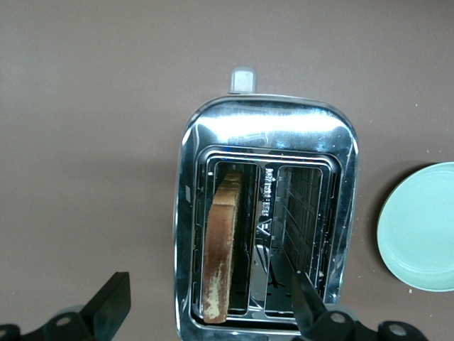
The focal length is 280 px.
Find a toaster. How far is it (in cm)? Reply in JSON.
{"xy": [291, 147], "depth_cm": 22.0}
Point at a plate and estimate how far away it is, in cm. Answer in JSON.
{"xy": [415, 232], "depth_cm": 41.7}
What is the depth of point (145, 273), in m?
0.44
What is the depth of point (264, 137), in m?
0.22
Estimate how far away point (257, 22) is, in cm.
37.7
